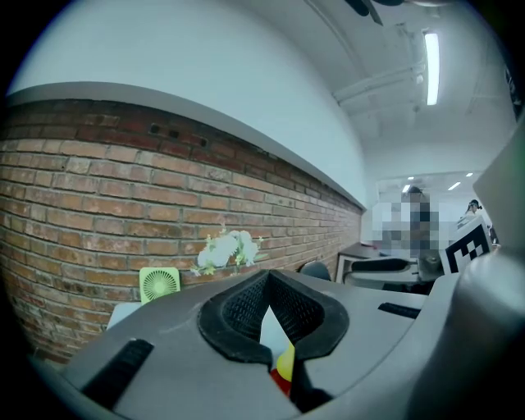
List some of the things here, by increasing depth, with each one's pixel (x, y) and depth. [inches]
white flower bouquet: [240, 245], 13.9 in
black chair: [317, 269], 34.0 in

